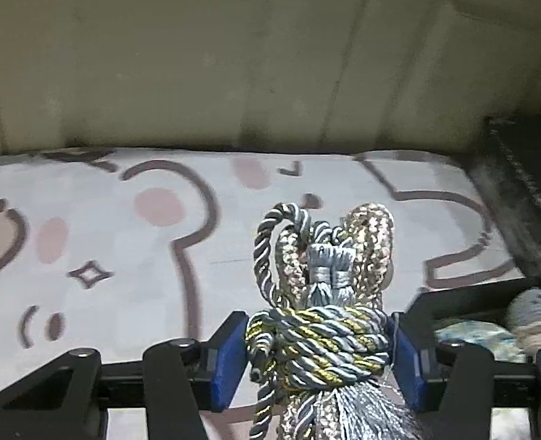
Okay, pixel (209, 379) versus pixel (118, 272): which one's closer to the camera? pixel (209, 379)
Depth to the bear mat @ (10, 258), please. 14.0 inches
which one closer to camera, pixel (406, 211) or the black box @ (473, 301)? the black box @ (473, 301)
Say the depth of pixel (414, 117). 20.0 inches
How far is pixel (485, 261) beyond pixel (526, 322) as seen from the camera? 4.4 inches
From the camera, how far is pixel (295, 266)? 5.8 inches
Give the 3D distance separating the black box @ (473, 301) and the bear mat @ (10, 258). 15.6 inches
